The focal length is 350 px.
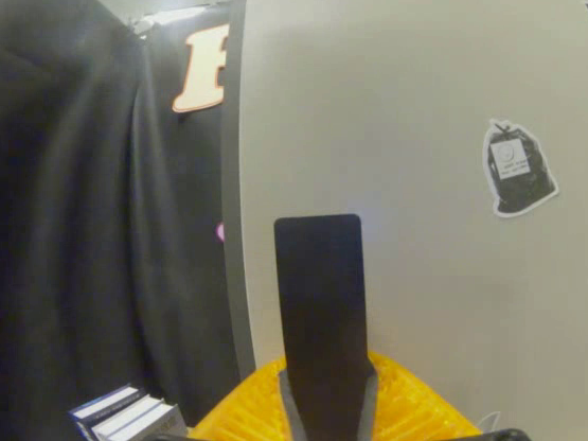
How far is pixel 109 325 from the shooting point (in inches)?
27.07

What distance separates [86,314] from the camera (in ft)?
2.08

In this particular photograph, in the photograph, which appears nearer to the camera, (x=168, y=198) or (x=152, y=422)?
(x=152, y=422)

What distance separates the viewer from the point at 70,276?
61.1 centimetres

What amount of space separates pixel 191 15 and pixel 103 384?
1152 mm

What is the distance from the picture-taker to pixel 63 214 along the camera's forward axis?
609 millimetres

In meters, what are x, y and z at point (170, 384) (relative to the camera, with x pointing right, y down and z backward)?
(-0.314, 0.451, -0.720)

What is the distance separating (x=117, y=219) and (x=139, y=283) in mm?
180

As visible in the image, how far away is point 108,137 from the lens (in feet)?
2.44

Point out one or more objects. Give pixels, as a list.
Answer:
- dark cloth (2,242)

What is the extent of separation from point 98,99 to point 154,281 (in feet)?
1.69

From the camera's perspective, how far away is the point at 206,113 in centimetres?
73.9

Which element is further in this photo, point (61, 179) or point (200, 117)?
point (200, 117)

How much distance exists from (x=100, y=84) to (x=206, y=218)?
1.575 ft

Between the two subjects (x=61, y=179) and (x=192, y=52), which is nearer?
(x=61, y=179)

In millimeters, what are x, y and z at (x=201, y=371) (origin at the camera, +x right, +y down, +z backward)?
(-219, 389, -701)

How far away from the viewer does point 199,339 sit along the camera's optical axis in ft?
2.32

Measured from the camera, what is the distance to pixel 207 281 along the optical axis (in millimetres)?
709
